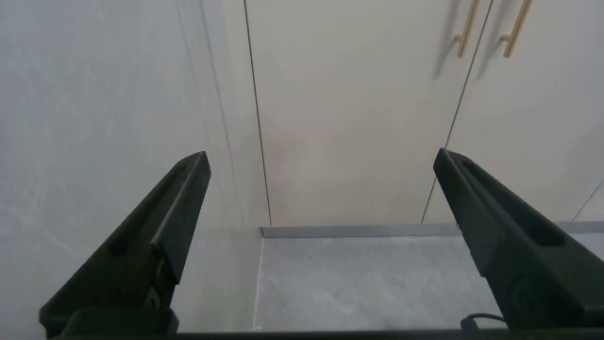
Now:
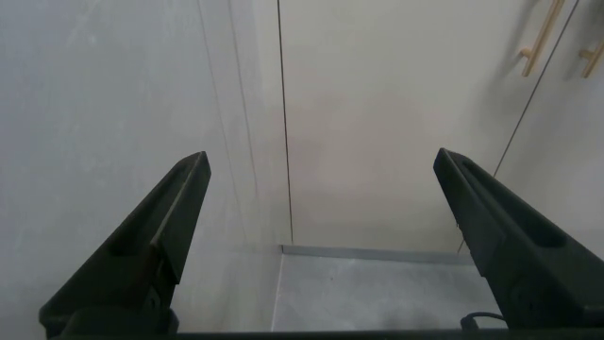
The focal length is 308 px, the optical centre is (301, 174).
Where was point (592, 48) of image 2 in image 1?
[509, 32]
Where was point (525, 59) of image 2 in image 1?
[458, 43]
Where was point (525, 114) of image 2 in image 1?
[464, 92]
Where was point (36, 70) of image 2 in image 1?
[65, 43]
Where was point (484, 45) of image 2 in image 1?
[423, 33]
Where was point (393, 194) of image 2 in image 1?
[358, 172]
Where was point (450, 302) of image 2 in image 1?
[418, 270]
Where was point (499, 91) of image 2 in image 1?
[440, 72]
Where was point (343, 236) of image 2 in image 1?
[318, 216]
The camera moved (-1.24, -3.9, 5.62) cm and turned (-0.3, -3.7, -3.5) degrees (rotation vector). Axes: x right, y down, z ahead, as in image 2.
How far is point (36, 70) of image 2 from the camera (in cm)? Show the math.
In image 1: (65, 43)
Lens distortion: small
Without the rotation = (65, 43) rotated by (0.3, 3.7, 3.5) degrees = (103, 34)
Shift in x = 103 − 36 = 67 px
Pixels from centre = 103 − 301 = -198 px
Depth = (focal length × move right − pixels from centre × move ahead) / shift = (308 × (-1.24) − (-198) × 5.62) / 67 = (-381.92 − (-1112.76)) / 67 = 730.84 / 67 = 10.9 cm
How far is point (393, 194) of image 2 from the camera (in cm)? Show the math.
In image 1: (358, 172)
Lens distortion: small
Without the rotation = (358, 172) rotated by (0.3, 3.7, 3.5) degrees = (379, 174)
Shift in y = 174 − 194 = -20 px
Pixels from centre = 174 − 174 = 0 px
Depth = (focal length × move down − pixels from centre × move ahead) / shift = (308 × (-3.9) − 0 × 5.62) / (-20) = (-1201.2 − 0) / (-20) = -1201.2 / (-20) = 60.1 cm
